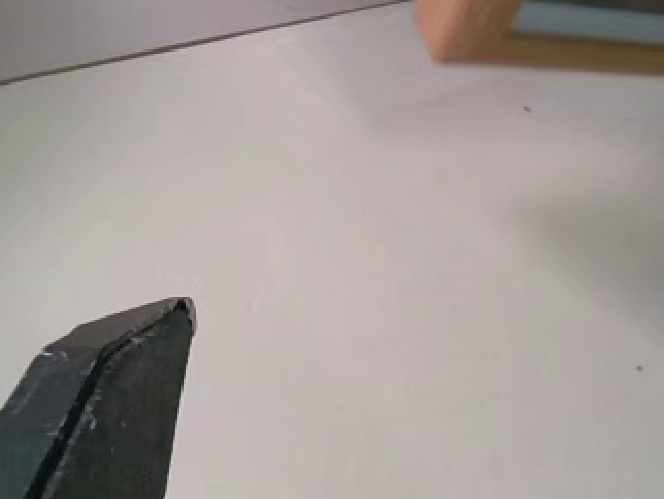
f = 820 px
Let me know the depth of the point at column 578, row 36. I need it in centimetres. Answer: The camera is 24.6 cm from the point at column 578, row 36.
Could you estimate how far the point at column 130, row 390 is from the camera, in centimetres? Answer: Depth: 8.2 cm.
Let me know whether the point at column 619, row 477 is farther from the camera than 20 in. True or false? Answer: false
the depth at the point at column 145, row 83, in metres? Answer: Its depth is about 0.264 m.
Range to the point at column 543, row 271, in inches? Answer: It's 9.8 in away.
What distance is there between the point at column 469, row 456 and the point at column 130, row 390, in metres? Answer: They're about 0.135 m apart.
